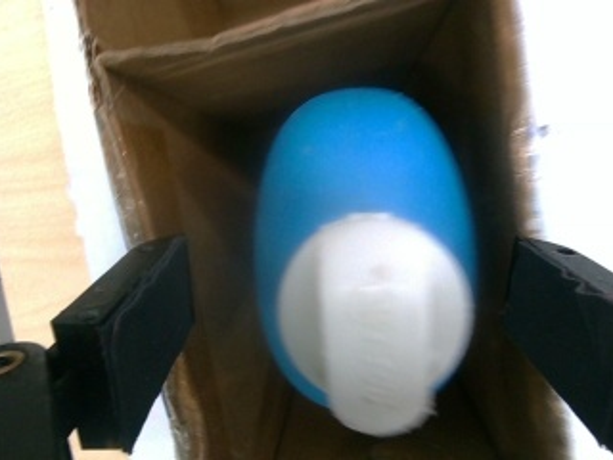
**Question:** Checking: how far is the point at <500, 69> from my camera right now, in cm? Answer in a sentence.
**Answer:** From where the picture was taken, the point at <500, 69> is about 9.5 cm away.

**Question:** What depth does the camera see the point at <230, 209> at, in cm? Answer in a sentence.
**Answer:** Looking through the camera, the point at <230, 209> is about 17.1 cm away.

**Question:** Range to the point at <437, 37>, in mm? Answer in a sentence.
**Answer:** In camera coordinates, the point at <437, 37> has a depth of 127 mm.

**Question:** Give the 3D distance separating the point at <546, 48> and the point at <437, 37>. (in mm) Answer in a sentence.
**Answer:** The actual distance between the point at <546, 48> and the point at <437, 37> is close to 157 mm.

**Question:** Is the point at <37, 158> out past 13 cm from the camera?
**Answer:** yes

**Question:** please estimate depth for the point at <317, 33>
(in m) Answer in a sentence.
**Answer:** Along the camera's viewing axis, the point at <317, 33> is 0.109 m out.

